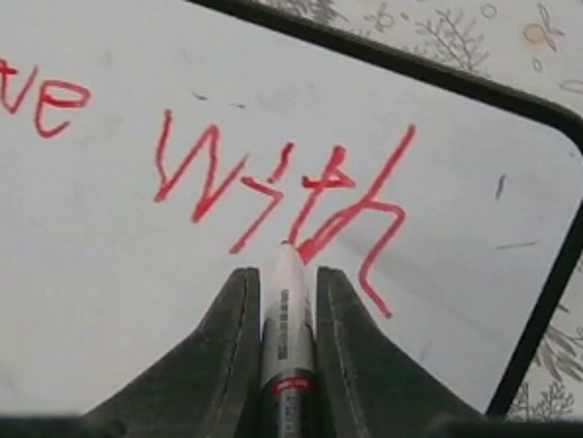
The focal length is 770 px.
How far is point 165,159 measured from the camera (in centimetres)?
24.6

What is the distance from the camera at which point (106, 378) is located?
283 millimetres

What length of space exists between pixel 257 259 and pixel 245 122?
0.143 ft

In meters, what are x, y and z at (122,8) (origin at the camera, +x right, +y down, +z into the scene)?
(-0.053, -0.065, 0.237)

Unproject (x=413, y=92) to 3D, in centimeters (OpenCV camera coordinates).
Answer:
(3.4, -3.5, 21.4)

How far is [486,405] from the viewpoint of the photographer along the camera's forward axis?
0.23 metres

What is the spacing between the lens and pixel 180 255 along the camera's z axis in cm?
25.5

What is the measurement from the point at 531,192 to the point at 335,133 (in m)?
0.06

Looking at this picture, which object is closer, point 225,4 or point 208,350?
point 208,350

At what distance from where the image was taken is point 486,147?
210 mm

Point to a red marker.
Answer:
(284, 354)

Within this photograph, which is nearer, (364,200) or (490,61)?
(364,200)

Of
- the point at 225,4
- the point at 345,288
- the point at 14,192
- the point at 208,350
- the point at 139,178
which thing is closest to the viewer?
the point at 208,350

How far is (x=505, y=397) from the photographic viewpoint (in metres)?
0.23

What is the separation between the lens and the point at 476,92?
0.21 meters

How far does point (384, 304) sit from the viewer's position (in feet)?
0.77

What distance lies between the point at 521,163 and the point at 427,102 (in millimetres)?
31

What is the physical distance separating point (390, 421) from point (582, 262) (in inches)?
9.42
